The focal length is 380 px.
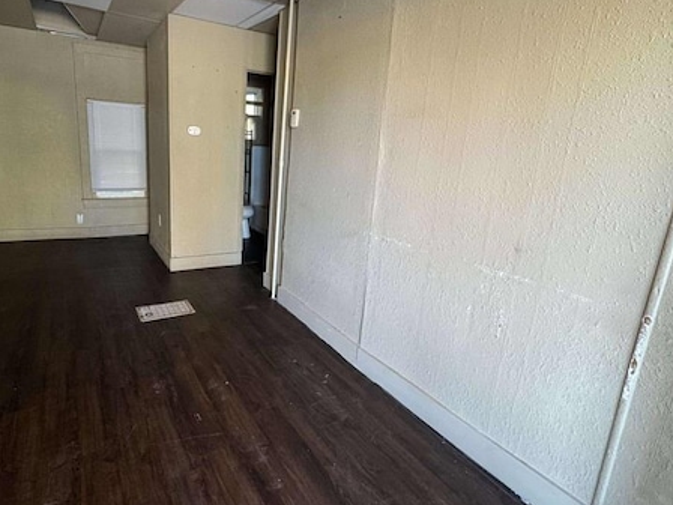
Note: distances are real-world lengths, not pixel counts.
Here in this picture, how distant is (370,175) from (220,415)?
5.17 feet

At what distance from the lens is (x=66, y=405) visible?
6.00 feet

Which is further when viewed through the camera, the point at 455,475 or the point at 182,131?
the point at 182,131

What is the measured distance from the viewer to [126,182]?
185 inches

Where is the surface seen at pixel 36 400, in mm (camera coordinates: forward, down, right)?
(1828, 775, -1577)

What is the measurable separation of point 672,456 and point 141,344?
2596 mm

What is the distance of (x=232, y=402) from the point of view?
6.72ft

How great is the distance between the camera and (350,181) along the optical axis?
97.3 inches

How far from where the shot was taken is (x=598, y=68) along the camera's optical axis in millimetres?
1388

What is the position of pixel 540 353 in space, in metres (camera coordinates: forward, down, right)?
(1.66, 0.39, 0.78)

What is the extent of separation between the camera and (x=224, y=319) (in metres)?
2.95

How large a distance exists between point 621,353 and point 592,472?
1.53ft

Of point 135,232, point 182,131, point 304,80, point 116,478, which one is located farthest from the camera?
point 135,232

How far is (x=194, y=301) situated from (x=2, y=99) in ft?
11.2

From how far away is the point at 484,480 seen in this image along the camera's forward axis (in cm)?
182

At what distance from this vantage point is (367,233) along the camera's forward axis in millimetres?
2385

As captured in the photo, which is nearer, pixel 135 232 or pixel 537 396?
pixel 537 396

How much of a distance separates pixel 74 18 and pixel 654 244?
5103 mm

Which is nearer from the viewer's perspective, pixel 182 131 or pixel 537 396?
pixel 537 396

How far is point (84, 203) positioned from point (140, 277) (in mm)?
1819

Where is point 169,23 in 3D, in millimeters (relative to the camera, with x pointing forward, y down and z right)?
(3217, -2131, -1567)

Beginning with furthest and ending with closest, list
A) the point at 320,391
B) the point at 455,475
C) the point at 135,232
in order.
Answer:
the point at 135,232 > the point at 320,391 > the point at 455,475

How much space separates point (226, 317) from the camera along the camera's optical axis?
2979mm
